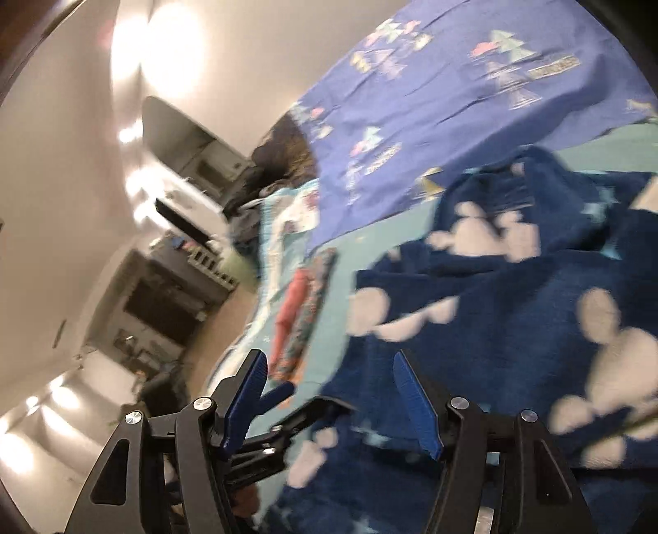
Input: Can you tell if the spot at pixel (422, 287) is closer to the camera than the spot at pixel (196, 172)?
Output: Yes.
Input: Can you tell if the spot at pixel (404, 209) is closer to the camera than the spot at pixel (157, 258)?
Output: Yes.
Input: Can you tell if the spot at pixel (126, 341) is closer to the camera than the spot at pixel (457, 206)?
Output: No.
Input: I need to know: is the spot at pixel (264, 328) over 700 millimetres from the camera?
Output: Yes.
